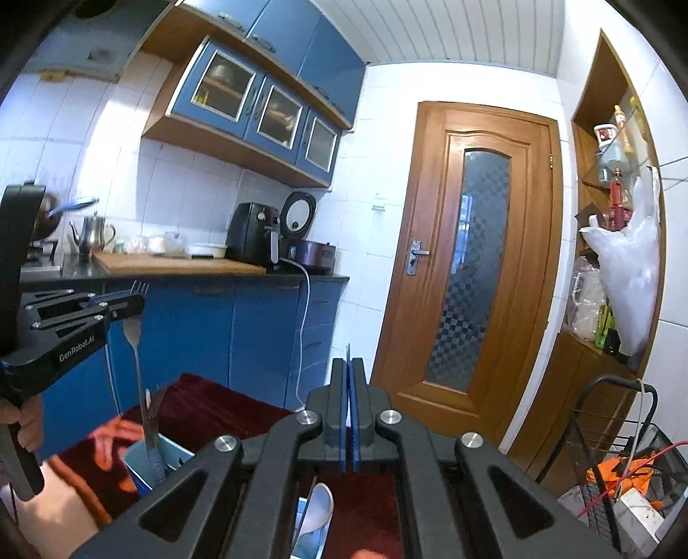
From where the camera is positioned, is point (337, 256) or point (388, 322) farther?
point (337, 256)

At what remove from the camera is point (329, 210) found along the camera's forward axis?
1564 millimetres

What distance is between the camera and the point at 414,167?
128.0 cm

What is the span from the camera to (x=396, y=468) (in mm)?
66

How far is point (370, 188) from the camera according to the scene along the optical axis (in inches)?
56.42

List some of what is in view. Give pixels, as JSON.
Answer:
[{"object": "wire rack", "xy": [624, 465]}, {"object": "fork", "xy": [136, 370]}, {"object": "blue utensil box", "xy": [142, 469]}]

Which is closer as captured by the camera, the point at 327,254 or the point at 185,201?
the point at 185,201

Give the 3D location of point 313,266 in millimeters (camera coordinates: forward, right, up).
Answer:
(1361, -164, 167)

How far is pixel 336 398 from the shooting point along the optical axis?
9.1cm

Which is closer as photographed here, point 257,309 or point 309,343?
point 257,309

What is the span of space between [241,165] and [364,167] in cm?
72.0

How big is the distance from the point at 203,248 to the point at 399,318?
101.1 cm

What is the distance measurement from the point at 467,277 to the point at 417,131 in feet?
2.885

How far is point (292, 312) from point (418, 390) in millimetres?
794

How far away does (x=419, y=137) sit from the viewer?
1250mm

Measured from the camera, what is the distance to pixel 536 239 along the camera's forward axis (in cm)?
102.8

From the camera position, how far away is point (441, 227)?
1.249 metres

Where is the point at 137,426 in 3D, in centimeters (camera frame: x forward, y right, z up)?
(28.5, -33.0, -20.4)
